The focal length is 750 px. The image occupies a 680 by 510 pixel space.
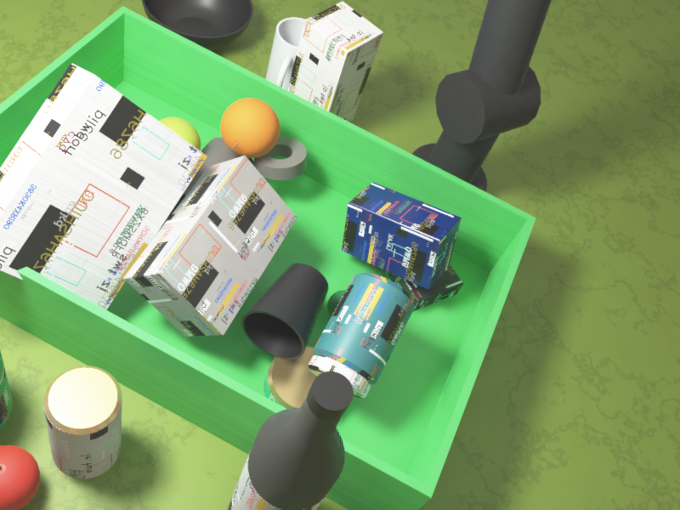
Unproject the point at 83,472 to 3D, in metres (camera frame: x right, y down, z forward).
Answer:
(-0.247, 0.209, 0.719)

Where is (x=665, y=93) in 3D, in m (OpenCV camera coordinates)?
(0.601, -0.298, 1.381)

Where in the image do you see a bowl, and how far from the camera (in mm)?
(202,19), 1179 mm

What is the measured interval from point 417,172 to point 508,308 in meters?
0.221

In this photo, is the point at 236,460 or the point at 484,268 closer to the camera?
the point at 236,460

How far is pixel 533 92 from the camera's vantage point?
0.940 m

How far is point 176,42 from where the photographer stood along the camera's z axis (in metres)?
0.968

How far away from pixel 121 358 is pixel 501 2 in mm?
569

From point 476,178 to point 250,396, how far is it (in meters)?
0.527

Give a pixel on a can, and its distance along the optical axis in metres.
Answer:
(84,421), 0.649 metres

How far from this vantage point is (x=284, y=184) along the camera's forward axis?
1.021m

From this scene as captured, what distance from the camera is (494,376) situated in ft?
3.041

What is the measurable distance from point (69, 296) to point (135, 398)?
5.76 inches

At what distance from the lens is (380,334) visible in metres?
0.773

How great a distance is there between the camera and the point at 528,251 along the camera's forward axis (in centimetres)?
106.5

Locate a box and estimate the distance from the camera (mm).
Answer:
(399, 234), 887 mm

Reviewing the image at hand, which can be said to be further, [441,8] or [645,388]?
[441,8]

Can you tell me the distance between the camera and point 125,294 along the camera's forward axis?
864 millimetres

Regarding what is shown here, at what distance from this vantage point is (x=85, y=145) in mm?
715

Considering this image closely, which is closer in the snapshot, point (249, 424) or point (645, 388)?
point (249, 424)
